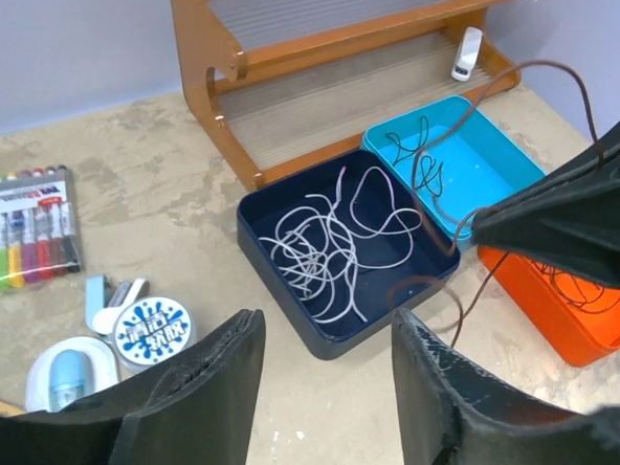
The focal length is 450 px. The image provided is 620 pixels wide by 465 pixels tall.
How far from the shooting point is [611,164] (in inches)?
7.88

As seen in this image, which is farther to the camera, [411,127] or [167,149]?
[411,127]

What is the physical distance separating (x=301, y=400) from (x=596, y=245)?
0.300 m

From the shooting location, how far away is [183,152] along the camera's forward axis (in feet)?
1.896

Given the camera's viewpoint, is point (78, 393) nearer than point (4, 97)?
Yes

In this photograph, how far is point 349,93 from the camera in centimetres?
67.6

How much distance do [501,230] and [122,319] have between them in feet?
0.996

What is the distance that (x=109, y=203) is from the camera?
524mm

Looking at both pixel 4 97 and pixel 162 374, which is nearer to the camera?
pixel 162 374

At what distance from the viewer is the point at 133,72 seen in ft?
1.952

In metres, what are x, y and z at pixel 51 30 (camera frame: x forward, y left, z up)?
(0.510, 0.275, 0.216)

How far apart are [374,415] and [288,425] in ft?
0.270

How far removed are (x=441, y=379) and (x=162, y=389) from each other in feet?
0.168

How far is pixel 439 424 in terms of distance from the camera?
70mm

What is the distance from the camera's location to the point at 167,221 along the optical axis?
20.47 inches

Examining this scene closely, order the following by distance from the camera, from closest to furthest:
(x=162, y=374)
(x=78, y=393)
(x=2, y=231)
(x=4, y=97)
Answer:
1. (x=162, y=374)
2. (x=78, y=393)
3. (x=2, y=231)
4. (x=4, y=97)

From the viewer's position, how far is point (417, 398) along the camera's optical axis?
0.092 m

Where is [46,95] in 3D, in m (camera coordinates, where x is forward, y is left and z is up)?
(0.563, 0.310, 0.162)

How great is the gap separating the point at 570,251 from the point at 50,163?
0.547 metres

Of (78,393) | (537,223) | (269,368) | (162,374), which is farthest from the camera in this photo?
(269,368)

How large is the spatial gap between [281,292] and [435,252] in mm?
188

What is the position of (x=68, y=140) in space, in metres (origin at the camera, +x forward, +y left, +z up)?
(0.567, 0.288, 0.110)

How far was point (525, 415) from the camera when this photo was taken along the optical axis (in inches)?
2.43
